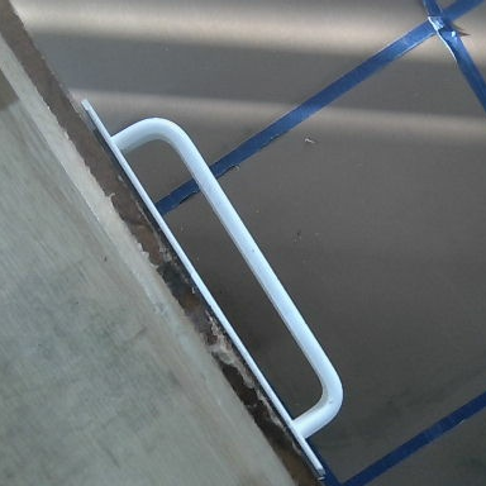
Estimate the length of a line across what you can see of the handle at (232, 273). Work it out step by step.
Real span: about 16.3 cm
Endpoints: (137, 123), (327, 422)
Span in the image = sqrt((327 - 137)^2 + (422 - 123)^2) = 354 px
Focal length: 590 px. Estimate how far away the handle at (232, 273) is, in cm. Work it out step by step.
Depth = focal length * real span / span in the image = 590 * 16.3 / 354 = 27.2 cm
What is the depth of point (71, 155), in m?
0.26
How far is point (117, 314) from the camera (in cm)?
30.4
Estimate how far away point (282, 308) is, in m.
0.28
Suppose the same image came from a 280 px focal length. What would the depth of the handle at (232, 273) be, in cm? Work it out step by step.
Depth = focal length * real span / span in the image = 280 * 16.3 / 354 = 12.9 cm
